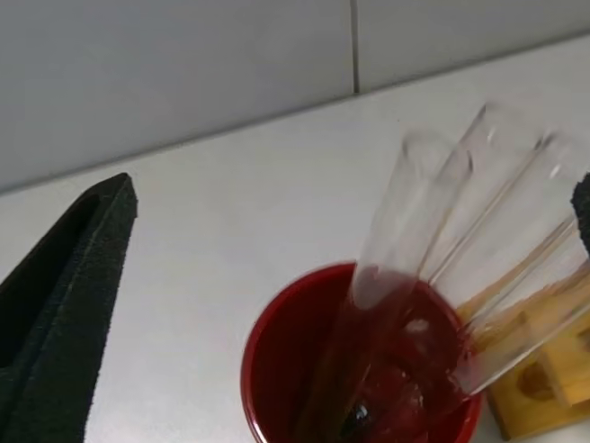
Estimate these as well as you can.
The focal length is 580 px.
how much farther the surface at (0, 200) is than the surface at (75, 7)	9 centimetres
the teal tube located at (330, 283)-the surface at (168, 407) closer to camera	No teal tube visible
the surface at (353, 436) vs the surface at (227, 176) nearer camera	The surface at (353, 436)
